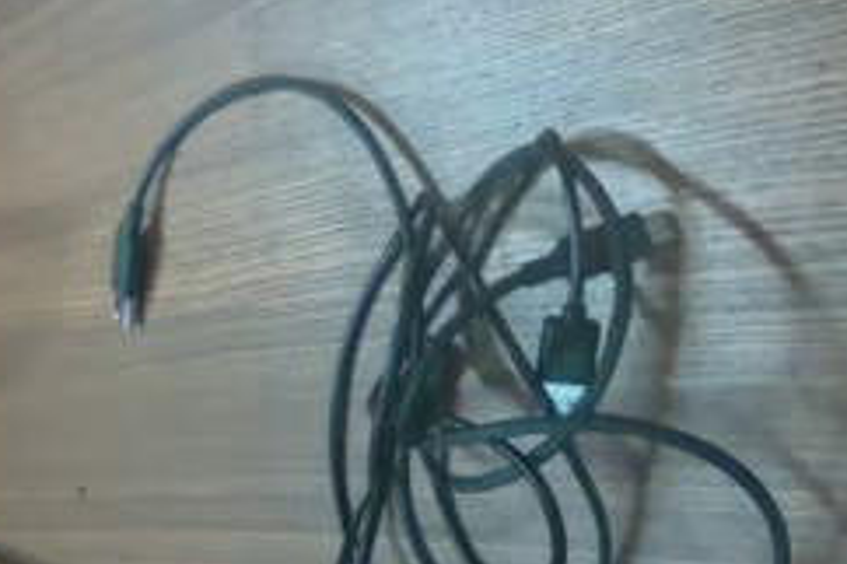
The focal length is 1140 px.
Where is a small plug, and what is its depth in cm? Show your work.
Position in the image: (568, 331)
Edge pixels: (561, 412), (572, 314)
Apparent size = sqrt((572 - 561)^2 + (412 - 314)^2) = 99 px
Real size: about 2.7 cm
Depth = focal length * real size / apparent size = 1140 * 2.7 / 99 = 31.1 cm
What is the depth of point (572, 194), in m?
0.311
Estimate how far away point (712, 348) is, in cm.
28.8
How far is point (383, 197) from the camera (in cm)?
35.8
